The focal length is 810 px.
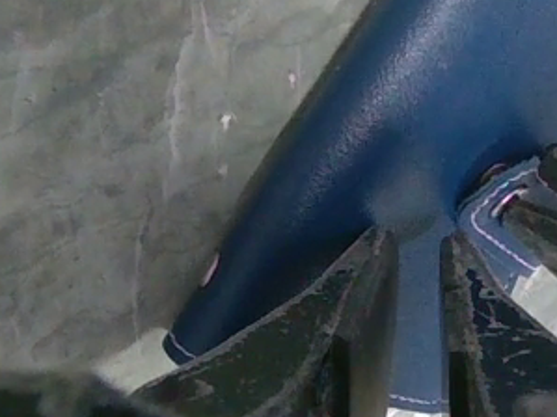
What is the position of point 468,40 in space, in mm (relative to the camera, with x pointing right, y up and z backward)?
(33, 30, -138)

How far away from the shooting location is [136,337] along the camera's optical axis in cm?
14.9

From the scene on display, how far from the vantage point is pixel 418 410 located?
0.616 feet

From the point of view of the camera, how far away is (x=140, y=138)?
0.130 metres

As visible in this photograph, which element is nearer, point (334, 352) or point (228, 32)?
point (334, 352)

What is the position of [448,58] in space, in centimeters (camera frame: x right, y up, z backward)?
(3.0, 2.6, -13.8)

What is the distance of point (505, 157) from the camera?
0.516 feet

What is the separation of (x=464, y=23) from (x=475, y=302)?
0.183ft

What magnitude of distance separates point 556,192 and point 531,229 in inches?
0.59

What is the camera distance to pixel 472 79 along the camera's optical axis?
0.142m

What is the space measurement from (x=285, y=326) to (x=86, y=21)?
0.052 m

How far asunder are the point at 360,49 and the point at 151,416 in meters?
0.103

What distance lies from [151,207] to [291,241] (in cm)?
2.4

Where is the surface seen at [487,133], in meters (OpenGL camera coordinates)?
(0.040, 0.014, -0.151)

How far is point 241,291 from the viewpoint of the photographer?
0.144m

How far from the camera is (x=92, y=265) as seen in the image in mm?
137

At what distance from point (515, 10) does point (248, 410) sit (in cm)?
9.5

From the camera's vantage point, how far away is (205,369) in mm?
88

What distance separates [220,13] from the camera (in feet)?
0.415

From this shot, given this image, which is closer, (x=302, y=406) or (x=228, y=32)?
(x=302, y=406)
